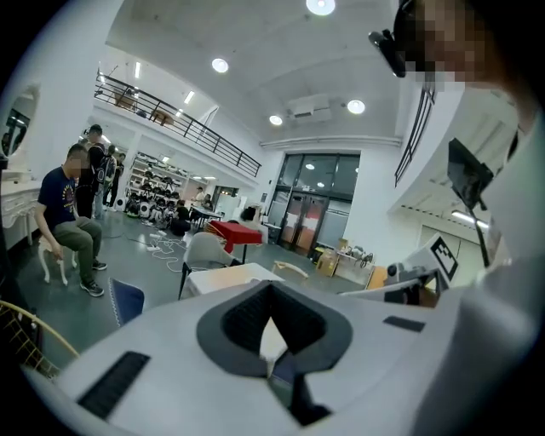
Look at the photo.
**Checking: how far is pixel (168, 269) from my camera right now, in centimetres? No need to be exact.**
142cm

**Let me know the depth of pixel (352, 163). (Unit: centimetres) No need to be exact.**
412cm

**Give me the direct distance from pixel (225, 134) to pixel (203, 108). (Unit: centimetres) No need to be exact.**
177cm

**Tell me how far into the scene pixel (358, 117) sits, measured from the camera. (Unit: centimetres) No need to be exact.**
313cm

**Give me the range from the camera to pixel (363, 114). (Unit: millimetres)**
2947mm

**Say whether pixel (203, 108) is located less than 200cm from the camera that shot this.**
No

